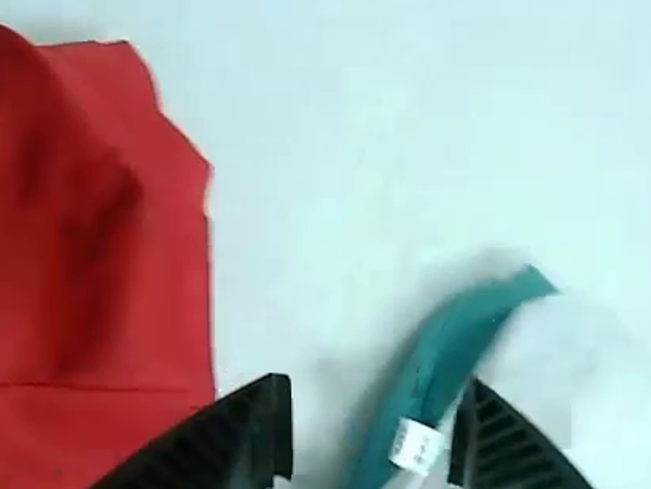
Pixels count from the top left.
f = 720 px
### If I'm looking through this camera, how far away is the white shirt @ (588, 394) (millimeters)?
230 millimeters

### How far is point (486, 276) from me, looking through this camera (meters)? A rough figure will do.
0.28 meters

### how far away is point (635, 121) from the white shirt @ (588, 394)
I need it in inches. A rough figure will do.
6 inches

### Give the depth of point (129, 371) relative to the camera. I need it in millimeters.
225 millimeters

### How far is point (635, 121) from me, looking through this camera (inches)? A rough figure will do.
13 inches

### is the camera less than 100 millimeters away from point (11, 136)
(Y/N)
N

